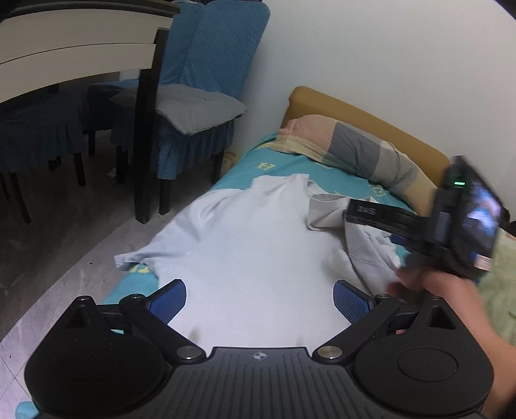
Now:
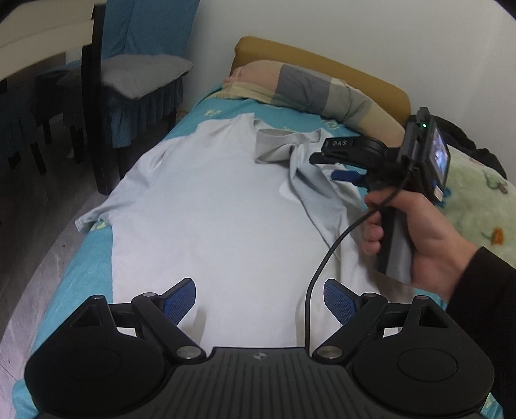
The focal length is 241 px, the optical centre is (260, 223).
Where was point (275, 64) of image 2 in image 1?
[329, 121]
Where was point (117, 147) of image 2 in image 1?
[161, 178]
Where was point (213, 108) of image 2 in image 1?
[266, 161]
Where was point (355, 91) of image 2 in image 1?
[403, 156]
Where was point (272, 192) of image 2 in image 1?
[322, 264]
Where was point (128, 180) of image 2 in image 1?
[176, 226]
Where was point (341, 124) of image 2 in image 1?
[387, 191]
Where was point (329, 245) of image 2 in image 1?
hidden
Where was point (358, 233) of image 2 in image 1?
hidden
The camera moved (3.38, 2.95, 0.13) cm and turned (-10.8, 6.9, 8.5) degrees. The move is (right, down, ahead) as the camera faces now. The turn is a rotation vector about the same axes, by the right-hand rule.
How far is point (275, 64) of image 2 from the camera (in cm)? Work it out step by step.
In image 1: (329, 121)
Lens distortion: too large to triangulate
Estimated depth ≈ 63.0 cm
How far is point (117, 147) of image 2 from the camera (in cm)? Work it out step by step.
In image 1: (161, 178)
Lens distortion: too large to triangulate
Estimated depth ≈ 73.8 cm
